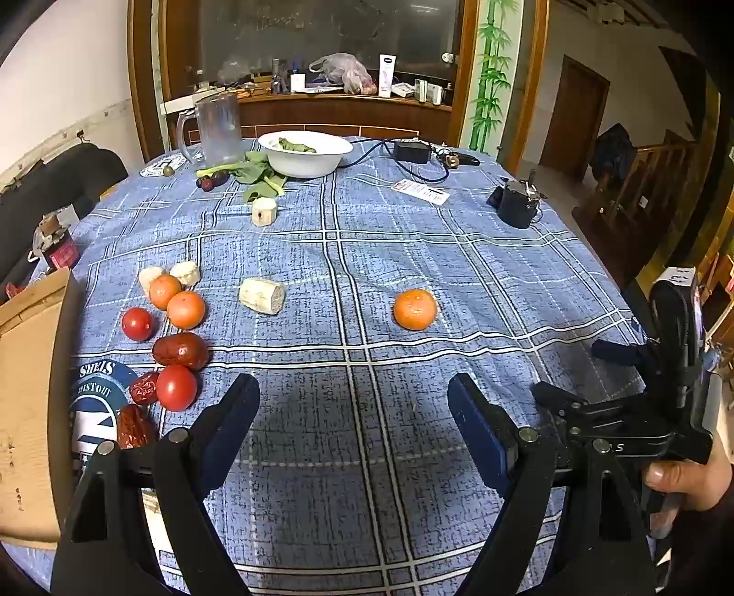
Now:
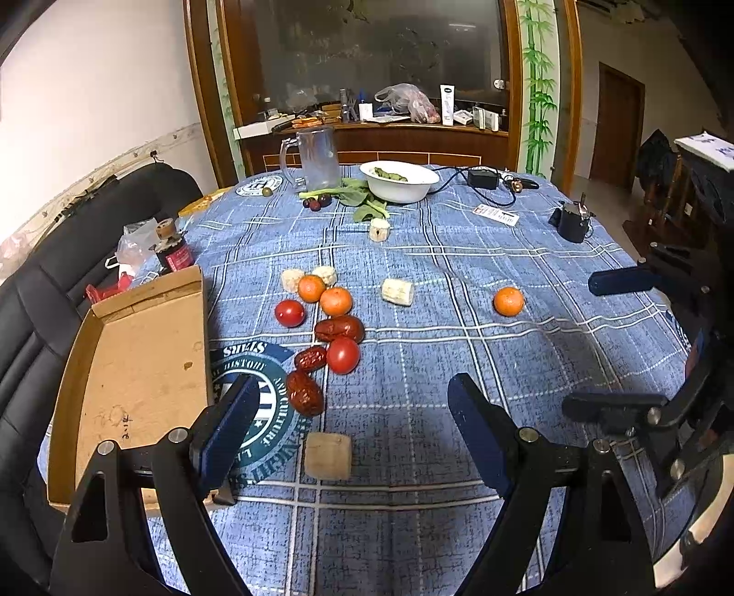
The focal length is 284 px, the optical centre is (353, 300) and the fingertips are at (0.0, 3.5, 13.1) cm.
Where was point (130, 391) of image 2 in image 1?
[12, 414]
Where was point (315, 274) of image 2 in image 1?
[171, 273]
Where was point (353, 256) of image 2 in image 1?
[222, 247]
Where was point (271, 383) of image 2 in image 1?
[114, 414]
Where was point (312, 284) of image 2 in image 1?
[162, 288]
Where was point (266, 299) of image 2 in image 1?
[126, 304]
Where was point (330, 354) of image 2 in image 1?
[158, 385]
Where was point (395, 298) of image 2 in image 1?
[255, 305]
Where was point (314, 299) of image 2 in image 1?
[164, 306]
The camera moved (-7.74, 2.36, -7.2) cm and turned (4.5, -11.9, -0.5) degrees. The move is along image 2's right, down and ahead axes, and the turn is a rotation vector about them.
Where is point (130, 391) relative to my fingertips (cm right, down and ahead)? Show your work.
In image 1: (12, 414)
Lens distortion: too large to triangulate
Estimated depth ~ 22.5 cm
Right of the camera ~ -24.2 cm
Down from the camera ~ 9.9 cm
From the fingertips = (right, down, depth) - fingertips = (-24.2, 9.9, 22.5) - (0.0, 3.5, 13.1) = (-24.2, 6.4, 9.4) cm
Between the fingers? no
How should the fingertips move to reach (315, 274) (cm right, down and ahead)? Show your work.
In image 1: (171, 273)
Lens distortion: too large to triangulate
Estimated depth ~ 33.7 cm
Right of the camera = (x - centre x) * depth / focal length = (315 - 353) * 33.7 / 284 = -4.5 cm
Down from the camera = (y - centre y) * depth / focal length = (274 - 300) * 33.7 / 284 = -3.1 cm
From the fingertips = (right, down, depth) - fingertips = (-4.5, -3.1, 33.7) - (0.0, 3.5, 13.1) = (-4.5, -6.6, 20.6) cm
Between the fingers? no
